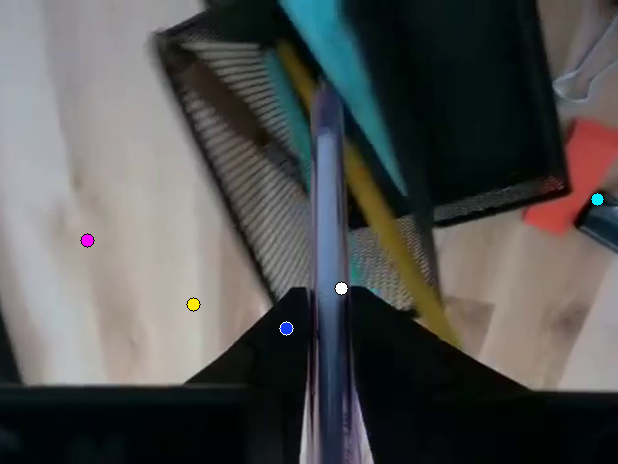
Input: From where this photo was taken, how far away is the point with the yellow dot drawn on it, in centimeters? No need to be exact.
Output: The camera is 28 cm from the point with the yellow dot drawn on it.
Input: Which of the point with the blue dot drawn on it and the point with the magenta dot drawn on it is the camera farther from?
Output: The point with the magenta dot drawn on it is farther.
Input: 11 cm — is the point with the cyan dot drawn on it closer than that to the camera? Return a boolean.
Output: False
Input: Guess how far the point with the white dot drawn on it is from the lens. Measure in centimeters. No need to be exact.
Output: It's roughly 10 cm from the lens.
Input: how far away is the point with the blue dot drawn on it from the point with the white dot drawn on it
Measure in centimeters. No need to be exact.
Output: It's about 2 cm.
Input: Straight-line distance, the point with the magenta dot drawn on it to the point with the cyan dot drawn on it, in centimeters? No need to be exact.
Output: I'd say 30 cm.
